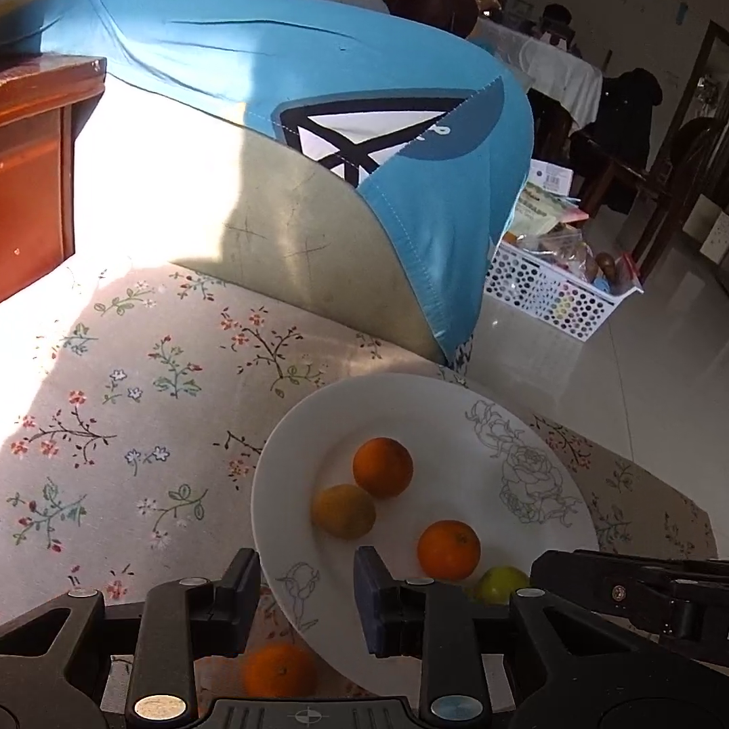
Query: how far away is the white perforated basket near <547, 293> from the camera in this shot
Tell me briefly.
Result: Looks like 109.7cm.
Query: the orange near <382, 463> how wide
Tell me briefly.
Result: Something like 3.1cm.
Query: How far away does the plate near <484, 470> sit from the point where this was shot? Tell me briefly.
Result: 29.7cm from the camera.
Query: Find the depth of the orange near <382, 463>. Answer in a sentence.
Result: That's 25.3cm.
